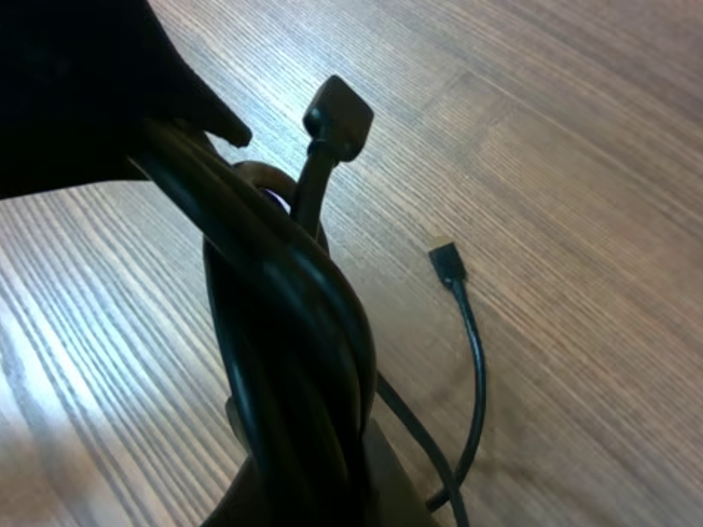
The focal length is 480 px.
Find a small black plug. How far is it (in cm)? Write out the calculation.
Pixel: (445, 256)
Endpoints: (437, 238), (455, 282)
Span in pixels = sqrt((455 - 437)^2 + (282 - 238)^2) = 48 px
Real span ≈ 2.8 cm
Distance = focal length * real span / span in pixels = 480 * 2.8 / 48 = 28.0 cm
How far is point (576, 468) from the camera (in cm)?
24.4
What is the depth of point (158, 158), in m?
0.07
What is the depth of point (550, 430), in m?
0.25
